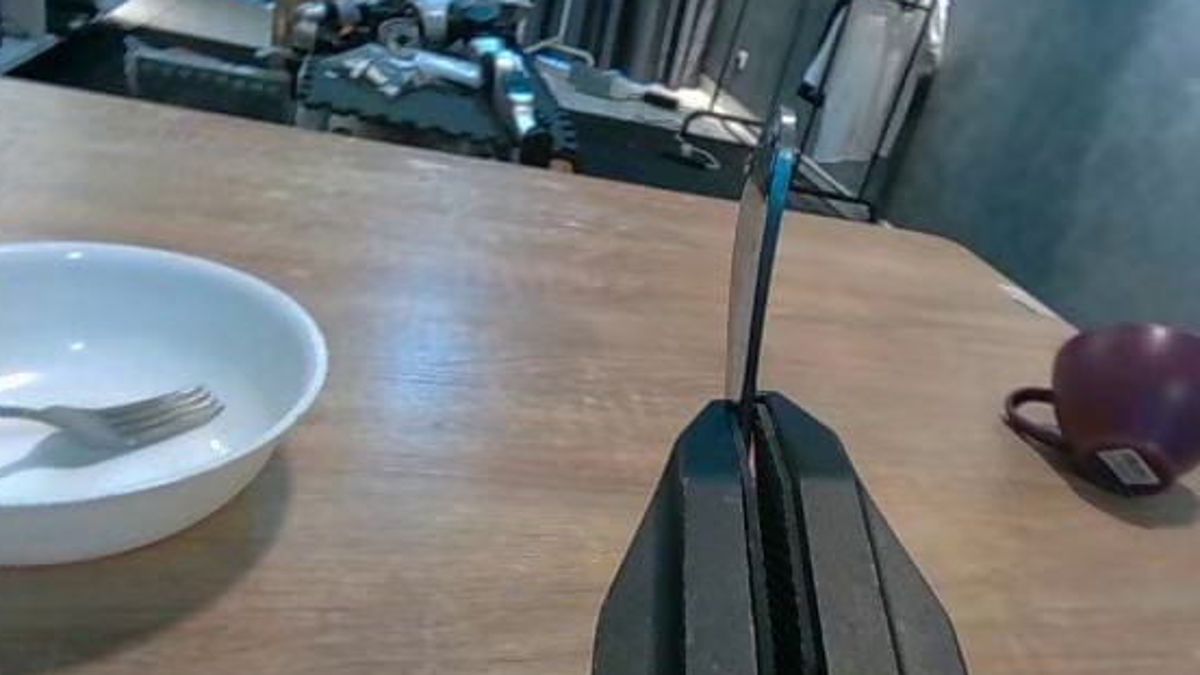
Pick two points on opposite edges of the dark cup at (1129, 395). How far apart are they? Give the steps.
True span ≈ 9.2 cm
Edge pixels: (1079, 472), (1173, 329)
Span in the image = √((1173 − 1079)² + (472 − 329)²) = 171 px
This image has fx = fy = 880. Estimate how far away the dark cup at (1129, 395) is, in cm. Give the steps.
Depth = focal length × true span ÷ span in the image = 880 × 9.2 ÷ 171 = 47.3 cm
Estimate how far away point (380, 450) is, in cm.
34.1
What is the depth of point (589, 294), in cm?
52.3
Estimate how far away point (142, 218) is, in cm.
46.3
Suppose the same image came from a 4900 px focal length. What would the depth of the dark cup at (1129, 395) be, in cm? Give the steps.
Depth = focal length × true span ÷ span in the image = 4900 × 9.2 ÷ 171 = 263.6 cm
